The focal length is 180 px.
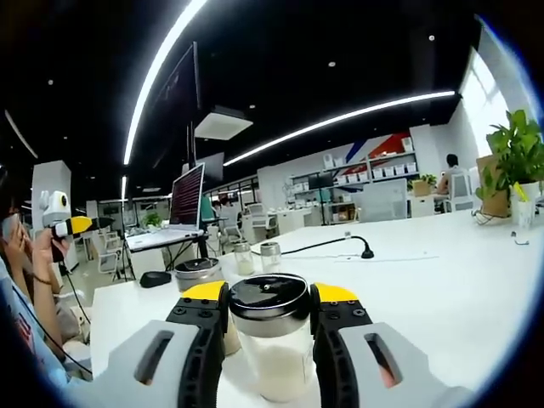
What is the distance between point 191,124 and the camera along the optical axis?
2.455 ft

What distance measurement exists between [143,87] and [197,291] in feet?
8.032

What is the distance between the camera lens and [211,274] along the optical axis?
16.8 cm

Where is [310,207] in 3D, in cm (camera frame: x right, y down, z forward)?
(91.9, 10.4, 403.1)

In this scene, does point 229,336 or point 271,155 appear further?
point 271,155

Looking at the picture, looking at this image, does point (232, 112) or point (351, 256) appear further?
point (232, 112)

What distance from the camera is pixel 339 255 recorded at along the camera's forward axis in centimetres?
49.2

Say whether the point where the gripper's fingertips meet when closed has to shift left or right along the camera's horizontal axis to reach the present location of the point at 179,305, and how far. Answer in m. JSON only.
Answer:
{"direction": "left", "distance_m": 0.055}

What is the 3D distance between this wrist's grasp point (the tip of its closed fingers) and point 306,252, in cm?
49.9

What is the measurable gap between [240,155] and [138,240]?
4.464 meters

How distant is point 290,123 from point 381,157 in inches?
104.44

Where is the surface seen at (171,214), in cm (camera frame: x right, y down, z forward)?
(-48.1, 5.5, 77.7)

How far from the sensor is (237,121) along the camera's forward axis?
9.723ft

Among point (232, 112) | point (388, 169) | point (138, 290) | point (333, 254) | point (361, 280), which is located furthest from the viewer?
point (388, 169)

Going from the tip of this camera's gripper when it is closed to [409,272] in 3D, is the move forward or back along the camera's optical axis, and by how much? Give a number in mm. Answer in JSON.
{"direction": "forward", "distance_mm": 136}

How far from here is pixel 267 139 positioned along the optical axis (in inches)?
172.91

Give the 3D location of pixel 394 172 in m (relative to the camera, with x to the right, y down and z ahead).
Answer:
(3.276, -0.821, 3.851)

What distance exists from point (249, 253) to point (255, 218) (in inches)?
139.37

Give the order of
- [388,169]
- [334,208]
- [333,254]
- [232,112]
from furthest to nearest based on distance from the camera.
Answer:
[334,208], [388,169], [232,112], [333,254]

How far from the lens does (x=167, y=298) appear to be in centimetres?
31.1

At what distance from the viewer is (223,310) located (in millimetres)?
78

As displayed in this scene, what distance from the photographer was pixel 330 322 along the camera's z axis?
6.1 cm

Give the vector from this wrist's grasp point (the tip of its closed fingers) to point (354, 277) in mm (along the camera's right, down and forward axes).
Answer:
(166, 102, 200)

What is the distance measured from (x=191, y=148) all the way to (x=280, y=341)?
2.703ft

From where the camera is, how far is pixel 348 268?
1.265ft

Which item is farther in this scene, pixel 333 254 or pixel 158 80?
pixel 158 80

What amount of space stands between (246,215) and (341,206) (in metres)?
2.845
